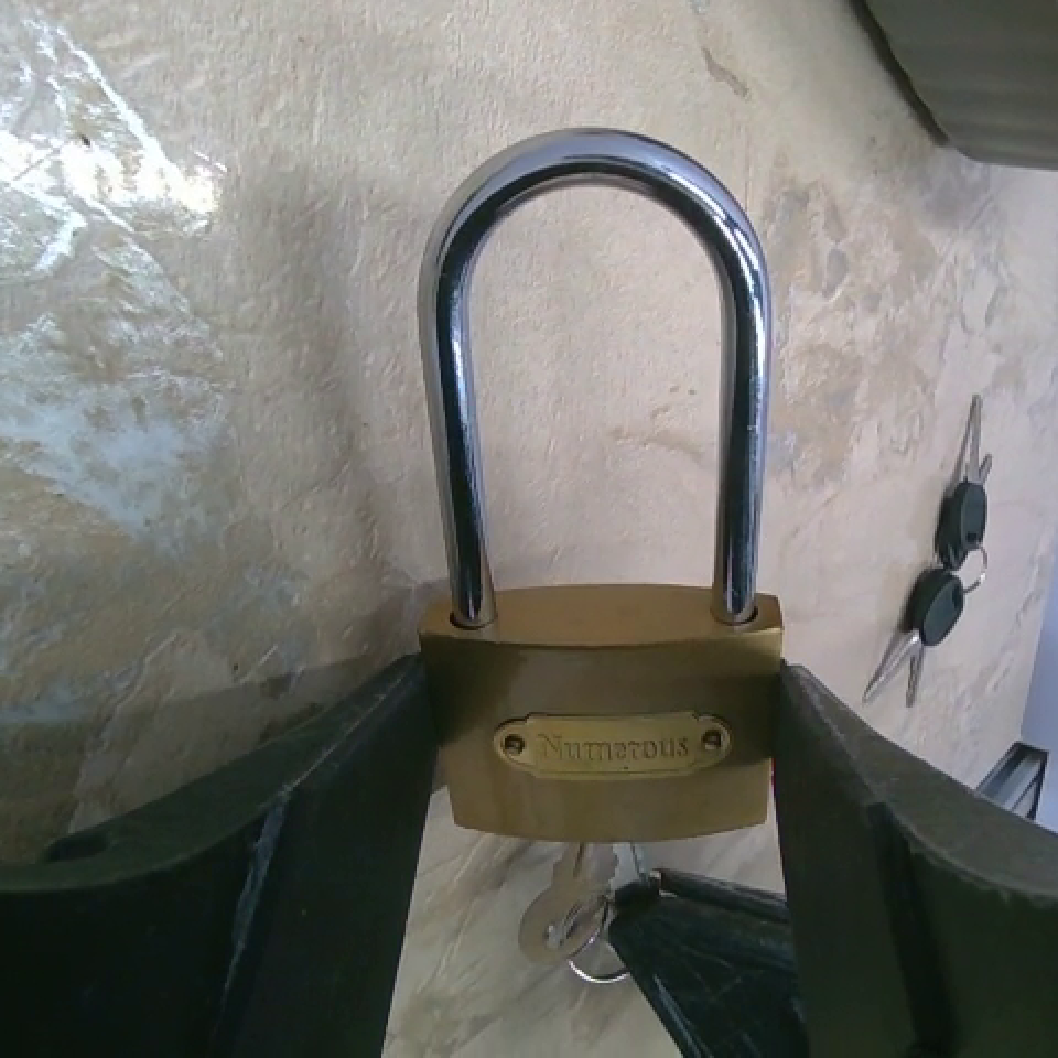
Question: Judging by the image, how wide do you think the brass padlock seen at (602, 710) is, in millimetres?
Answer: Looks like 46 millimetres.

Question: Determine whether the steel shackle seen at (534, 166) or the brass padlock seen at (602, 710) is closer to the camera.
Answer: The steel shackle.

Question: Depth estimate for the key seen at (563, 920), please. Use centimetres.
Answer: It's 19.6 centimetres away.

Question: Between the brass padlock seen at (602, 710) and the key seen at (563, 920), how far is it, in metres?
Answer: Straight line: 0.086 metres.

